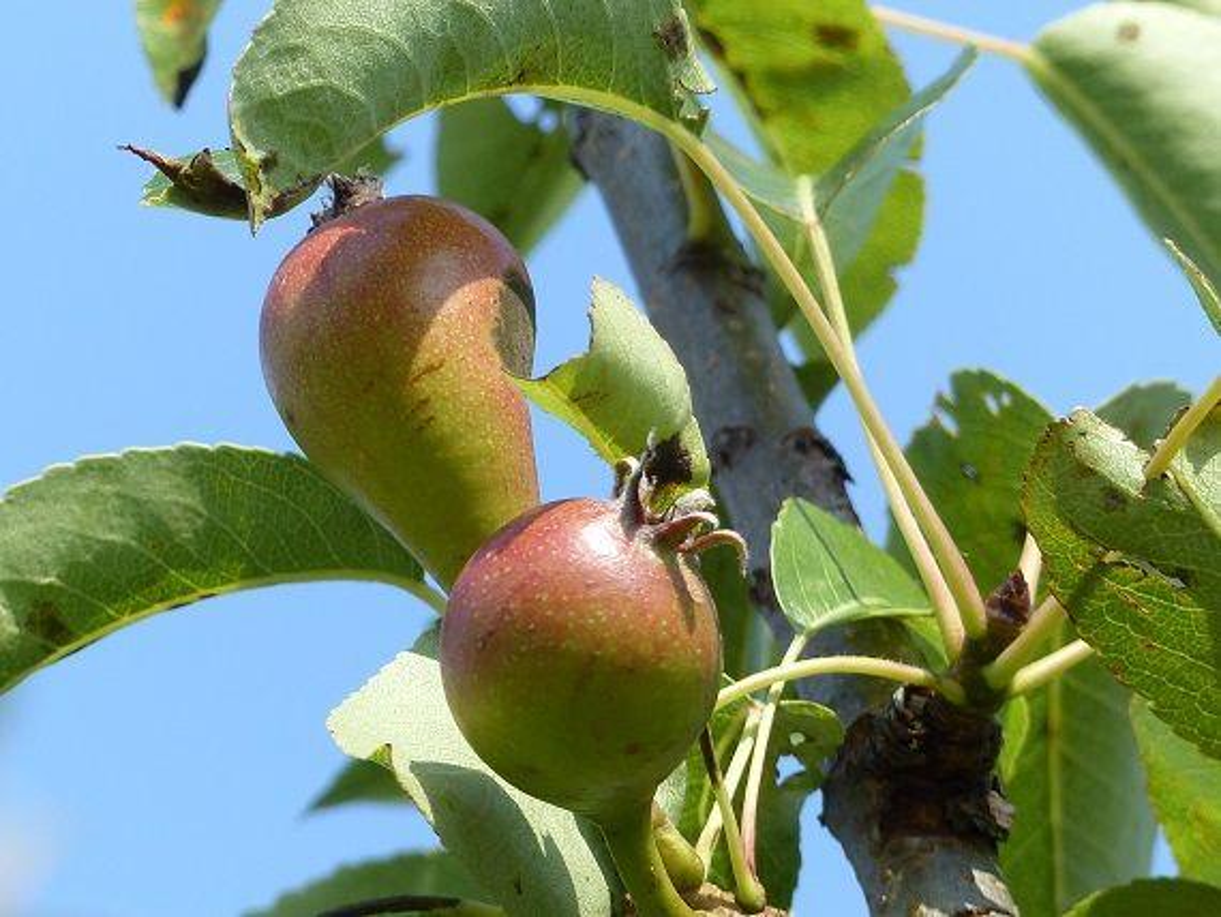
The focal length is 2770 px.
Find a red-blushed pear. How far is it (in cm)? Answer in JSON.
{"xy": [408, 369], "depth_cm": 31.3}
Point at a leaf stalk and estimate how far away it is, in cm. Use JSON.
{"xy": [842, 669], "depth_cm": 35.5}
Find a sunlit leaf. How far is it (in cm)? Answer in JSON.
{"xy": [1136, 560], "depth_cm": 32.7}
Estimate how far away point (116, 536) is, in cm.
35.3
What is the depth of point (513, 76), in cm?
34.1
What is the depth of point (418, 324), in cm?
31.5
